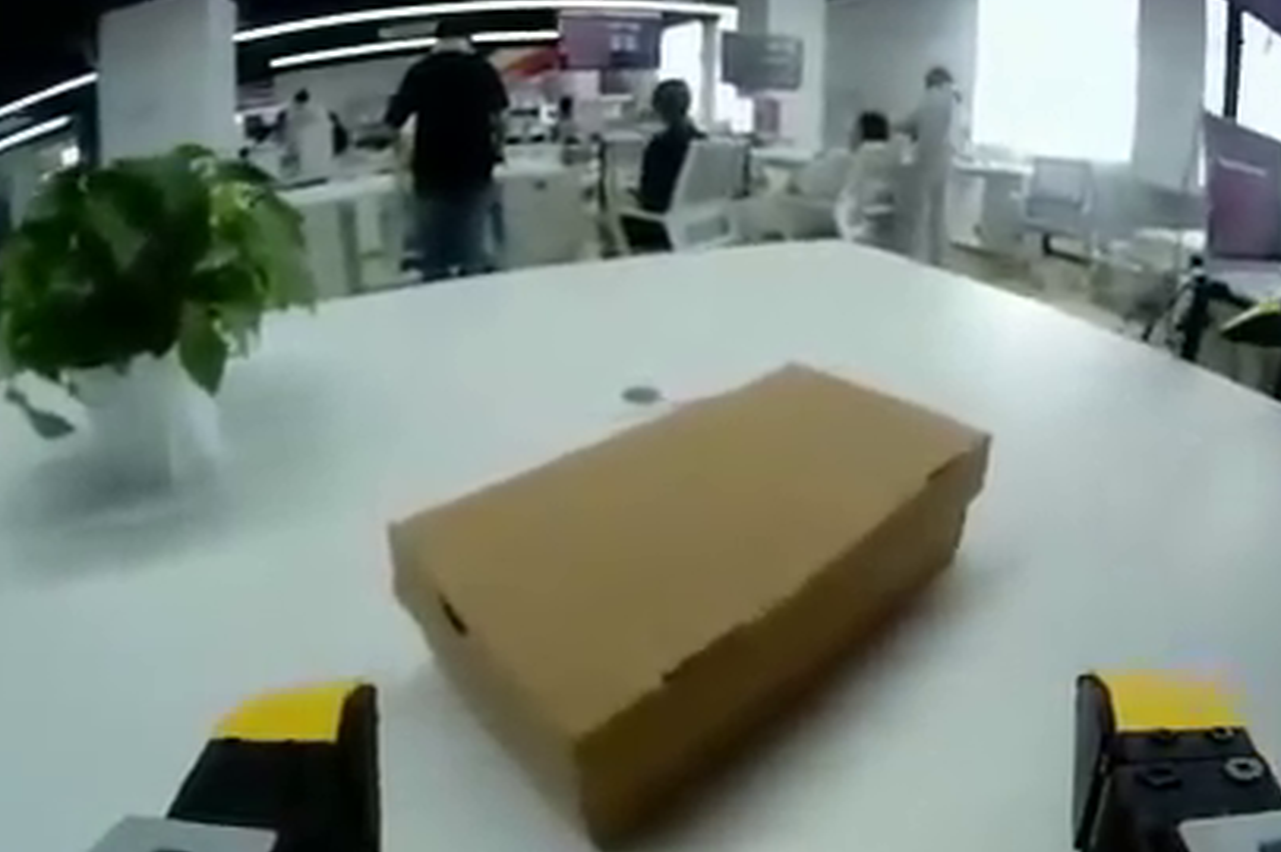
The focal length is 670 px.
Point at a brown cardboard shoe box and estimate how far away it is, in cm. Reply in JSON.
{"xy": [686, 575], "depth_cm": 26.2}
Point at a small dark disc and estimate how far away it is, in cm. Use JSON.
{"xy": [642, 396], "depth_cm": 63.9}
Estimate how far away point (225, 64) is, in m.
3.837
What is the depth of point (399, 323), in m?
0.847
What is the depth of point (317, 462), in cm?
50.1
